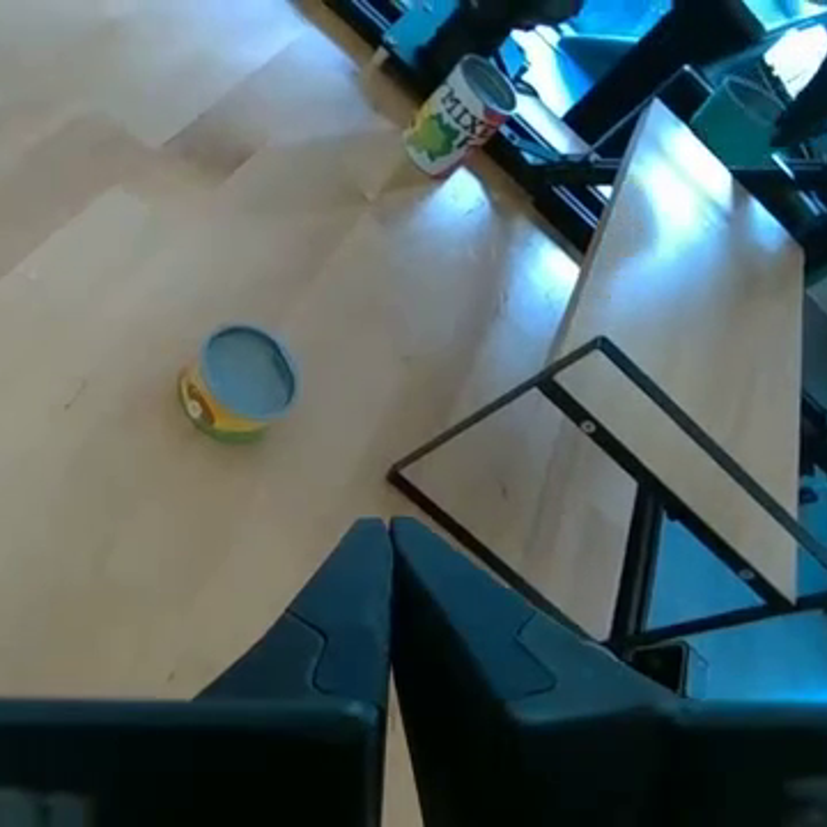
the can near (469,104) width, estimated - 6 cm
